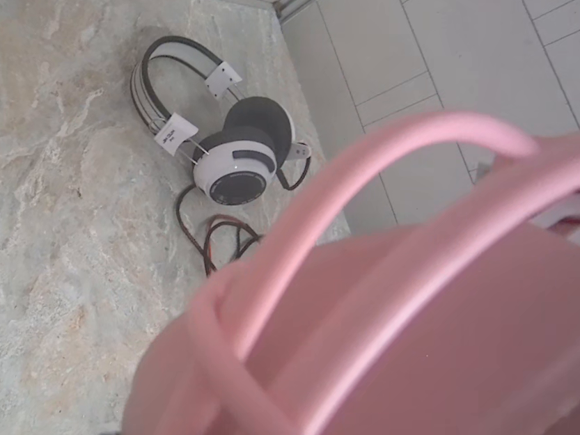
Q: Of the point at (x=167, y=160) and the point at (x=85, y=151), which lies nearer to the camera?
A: The point at (x=85, y=151)
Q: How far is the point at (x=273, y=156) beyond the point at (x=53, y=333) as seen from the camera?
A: 7.1in
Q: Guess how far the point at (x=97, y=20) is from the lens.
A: 20.8in
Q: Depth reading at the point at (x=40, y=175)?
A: 16.3in
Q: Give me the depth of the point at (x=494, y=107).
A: 32.4in
